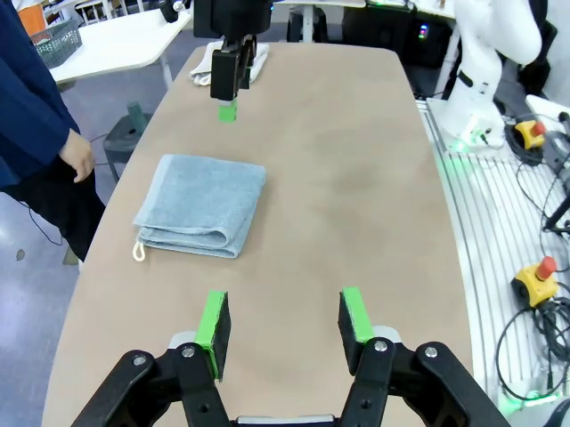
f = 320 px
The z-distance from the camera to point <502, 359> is 47.2 centimeters.
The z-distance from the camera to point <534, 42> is 43.4 centimeters.
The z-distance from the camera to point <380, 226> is 48.8 centimeters.
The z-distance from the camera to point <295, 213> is 50.6 centimeters.
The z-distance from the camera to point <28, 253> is 149.3 centimeters.
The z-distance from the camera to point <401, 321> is 40.1 centimeters.
